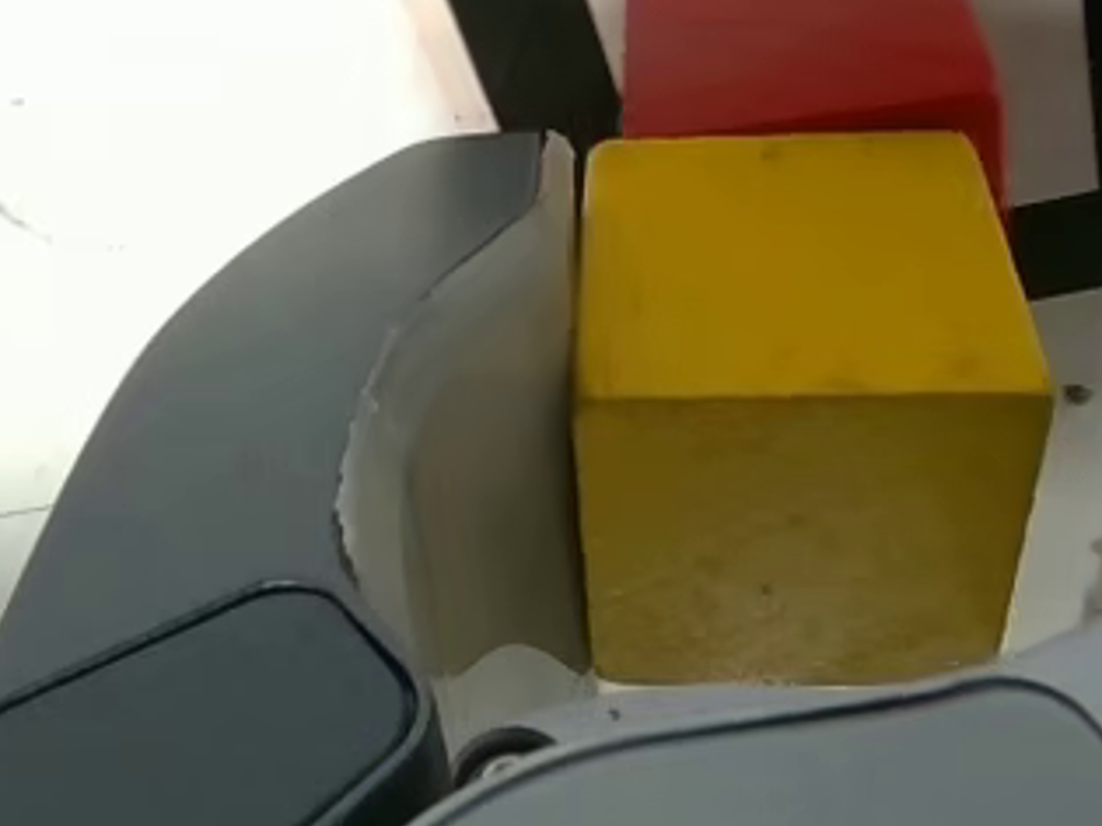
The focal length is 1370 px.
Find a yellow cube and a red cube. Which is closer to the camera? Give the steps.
Yellow cube: at (809, 400), depth ≈ 11.1 cm
Red cube: at (813, 50), depth ≈ 15.3 cm
Comparison: 11.1 < 15.3
Closer: yellow cube
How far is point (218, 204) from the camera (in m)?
0.203
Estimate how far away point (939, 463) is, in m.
0.114
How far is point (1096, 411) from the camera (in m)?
0.221
